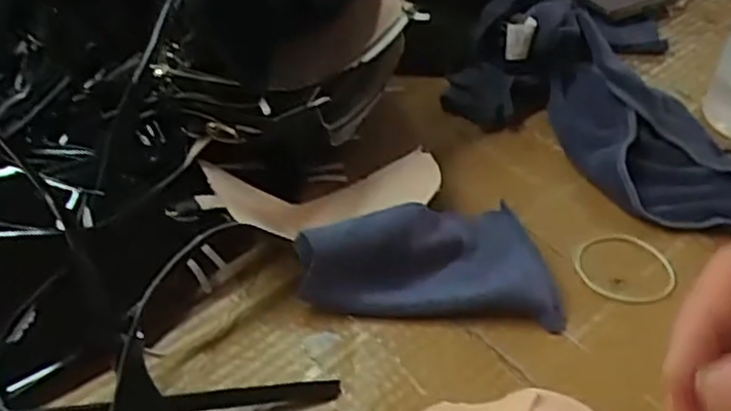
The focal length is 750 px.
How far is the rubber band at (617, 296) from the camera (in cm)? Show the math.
Opposite edges: (577, 247), (670, 293)
True size ≈ 6.1 cm
Size in pixels = √((670 − 577)² + (293 − 247)²) = 104 px
Distance from the camera = focal length × true size / size in pixels = 750 × 6.1 / 104 = 44.0 cm
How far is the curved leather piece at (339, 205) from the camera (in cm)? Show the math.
Opposite edges: (195, 199), (441, 185)
True size ≈ 15.1 cm
Size in pixels = √((441 − 195)² + (199 − 185)²) = 246 px
Distance from the camera = focal length × true size / size in pixels = 750 × 15.1 / 246 = 46.0 cm
